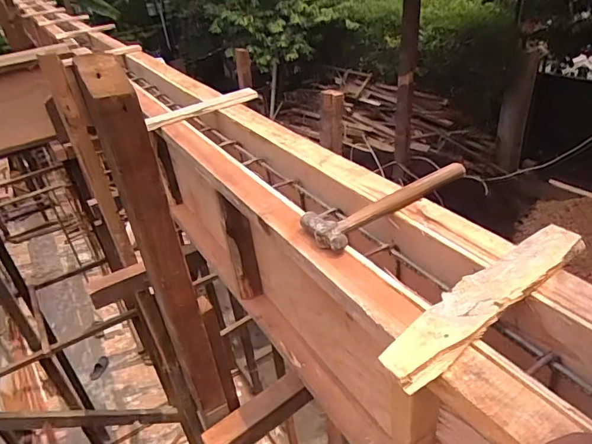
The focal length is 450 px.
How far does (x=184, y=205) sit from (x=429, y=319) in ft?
3.751

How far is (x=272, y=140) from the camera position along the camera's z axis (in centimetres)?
103.3

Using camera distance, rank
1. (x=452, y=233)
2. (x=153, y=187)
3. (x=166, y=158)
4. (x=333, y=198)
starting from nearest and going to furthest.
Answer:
(x=153, y=187) → (x=452, y=233) → (x=333, y=198) → (x=166, y=158)

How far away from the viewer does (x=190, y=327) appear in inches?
29.42

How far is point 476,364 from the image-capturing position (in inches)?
19.23

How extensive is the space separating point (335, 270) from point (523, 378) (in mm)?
266

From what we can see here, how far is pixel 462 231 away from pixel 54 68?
98.6 centimetres

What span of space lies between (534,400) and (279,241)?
1.409 feet

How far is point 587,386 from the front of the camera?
0.507 meters

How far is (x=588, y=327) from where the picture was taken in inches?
19.84

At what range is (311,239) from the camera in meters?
0.689

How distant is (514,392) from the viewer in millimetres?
457

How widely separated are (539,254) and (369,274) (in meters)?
0.221

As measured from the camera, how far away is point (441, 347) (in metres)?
0.488

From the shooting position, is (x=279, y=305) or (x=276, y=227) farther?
(x=279, y=305)

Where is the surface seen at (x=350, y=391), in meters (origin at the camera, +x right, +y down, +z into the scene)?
(0.105, 0.326, 0.858)

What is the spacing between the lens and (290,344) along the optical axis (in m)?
0.974

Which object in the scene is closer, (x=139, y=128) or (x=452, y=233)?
(x=139, y=128)

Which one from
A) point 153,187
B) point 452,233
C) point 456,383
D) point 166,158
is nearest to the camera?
point 456,383

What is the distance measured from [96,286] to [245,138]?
60.2cm

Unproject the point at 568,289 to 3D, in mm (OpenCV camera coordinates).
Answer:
(337, 83, 551)

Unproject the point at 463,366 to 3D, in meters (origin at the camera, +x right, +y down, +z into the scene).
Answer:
(0.184, 0.158, 0.490)

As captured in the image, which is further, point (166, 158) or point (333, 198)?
point (166, 158)
